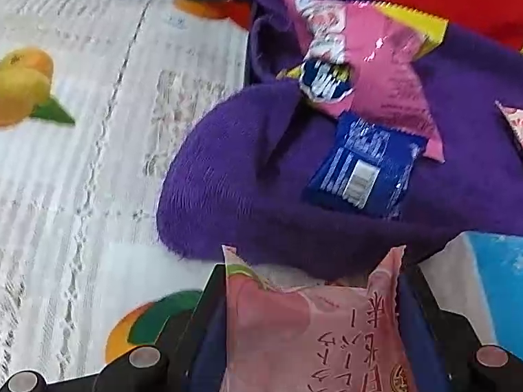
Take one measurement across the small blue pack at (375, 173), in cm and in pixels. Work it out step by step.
Real size: about 4.4 cm
Endpoints: (328, 154), (407, 187)
Apparent size = sqrt((407 - 328)^2 + (187 - 154)^2) = 86 px
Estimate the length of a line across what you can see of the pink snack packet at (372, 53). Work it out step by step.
Real size: about 5.6 cm
Endpoints: (348, 110), (388, 16)
Apparent size = sqrt((388 - 348)^2 + (110 - 16)^2) = 102 px
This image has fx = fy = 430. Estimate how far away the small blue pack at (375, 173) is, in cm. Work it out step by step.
Depth = focal length * real size / apparent size = 430 * 4.4 / 86 = 22.0 cm
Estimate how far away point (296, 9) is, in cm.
23.2
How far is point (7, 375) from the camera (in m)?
0.116
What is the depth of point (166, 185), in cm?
16.8
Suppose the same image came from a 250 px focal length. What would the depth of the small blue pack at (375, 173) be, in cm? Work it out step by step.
Depth = focal length * real size / apparent size = 250 * 4.4 / 86 = 12.8 cm
